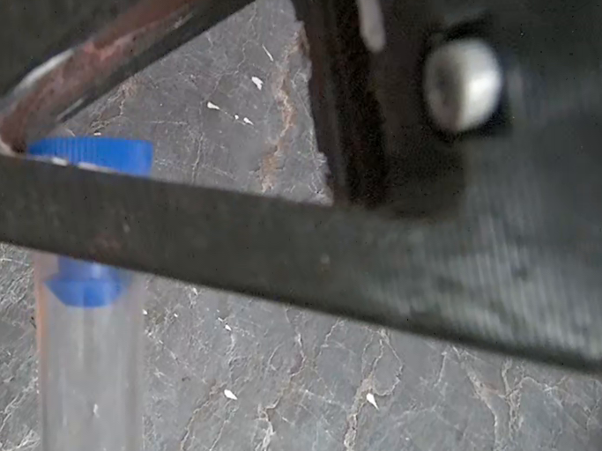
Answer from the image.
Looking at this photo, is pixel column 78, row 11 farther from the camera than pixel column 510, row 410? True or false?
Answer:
false
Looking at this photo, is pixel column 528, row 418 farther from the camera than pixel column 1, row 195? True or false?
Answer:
true
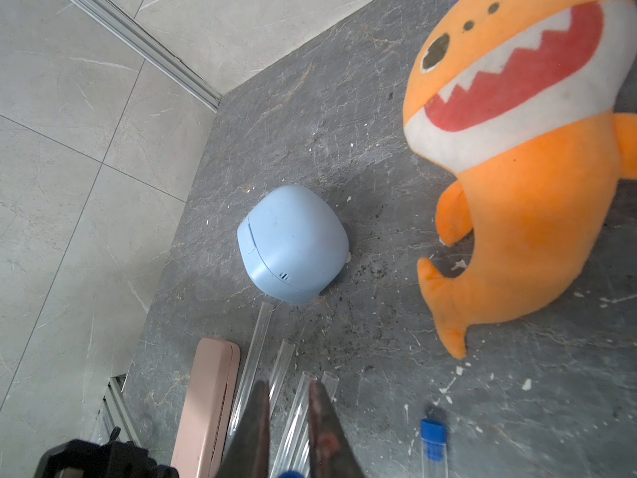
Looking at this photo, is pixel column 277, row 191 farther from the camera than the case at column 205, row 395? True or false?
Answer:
false
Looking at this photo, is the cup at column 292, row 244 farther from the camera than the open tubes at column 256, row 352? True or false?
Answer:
false
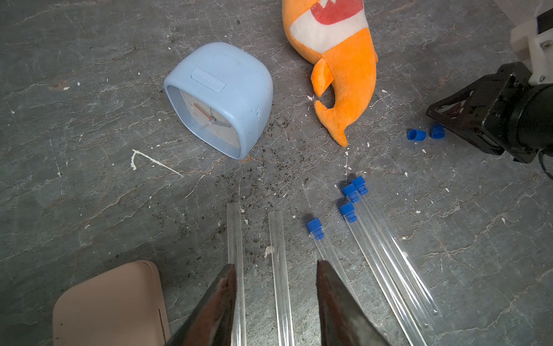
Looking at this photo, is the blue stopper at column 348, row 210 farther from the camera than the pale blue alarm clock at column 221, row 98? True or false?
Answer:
true
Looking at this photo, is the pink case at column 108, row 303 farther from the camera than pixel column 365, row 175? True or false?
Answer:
false
